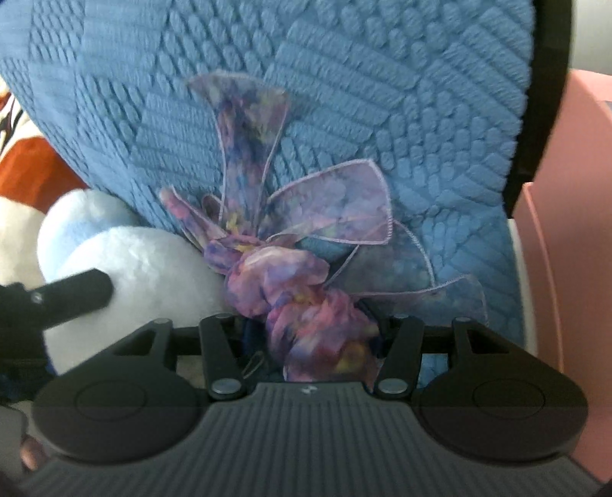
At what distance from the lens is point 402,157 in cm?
14.1

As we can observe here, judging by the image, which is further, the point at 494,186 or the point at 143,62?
the point at 494,186

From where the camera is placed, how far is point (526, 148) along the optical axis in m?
0.115

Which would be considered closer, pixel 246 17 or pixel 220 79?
pixel 246 17

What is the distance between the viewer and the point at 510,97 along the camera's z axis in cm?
9.4

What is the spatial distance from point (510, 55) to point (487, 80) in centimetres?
1.7

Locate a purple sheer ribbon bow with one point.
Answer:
(298, 268)

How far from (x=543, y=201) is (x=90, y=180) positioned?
13.15 inches

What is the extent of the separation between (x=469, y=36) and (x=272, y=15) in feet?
0.262

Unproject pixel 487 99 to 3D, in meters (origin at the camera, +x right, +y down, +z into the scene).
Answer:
(0.081, -0.063, 0.100)

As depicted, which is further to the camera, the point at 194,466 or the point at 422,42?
the point at 422,42

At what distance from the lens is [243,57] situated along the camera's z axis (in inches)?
4.21

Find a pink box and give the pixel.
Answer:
[573,229]

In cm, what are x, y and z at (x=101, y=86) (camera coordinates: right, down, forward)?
(-12.5, -9.1, 11.7)

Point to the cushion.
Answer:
(344,95)

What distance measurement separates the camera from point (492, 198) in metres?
0.152

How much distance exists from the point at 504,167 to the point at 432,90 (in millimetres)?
66

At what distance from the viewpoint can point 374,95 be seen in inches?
4.56

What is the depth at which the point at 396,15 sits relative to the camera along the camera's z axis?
81mm

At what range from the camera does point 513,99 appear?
9.4 centimetres
